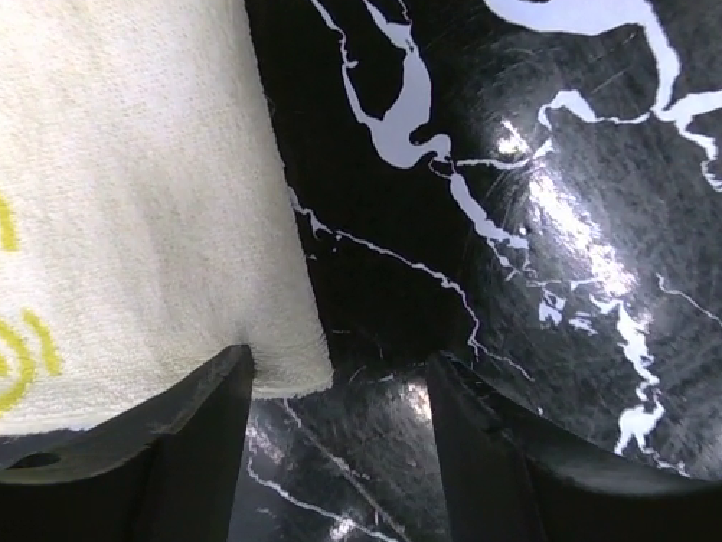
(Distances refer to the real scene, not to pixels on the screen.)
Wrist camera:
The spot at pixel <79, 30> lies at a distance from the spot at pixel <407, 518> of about 156 millimeters.
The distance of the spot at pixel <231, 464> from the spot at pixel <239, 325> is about 37 millimeters.
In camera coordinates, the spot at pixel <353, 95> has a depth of 136 millimeters.
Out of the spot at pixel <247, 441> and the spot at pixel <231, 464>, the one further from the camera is the spot at pixel <247, 441>.
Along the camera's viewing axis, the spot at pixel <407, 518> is 168 millimeters out.
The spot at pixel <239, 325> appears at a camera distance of 145 millimeters.
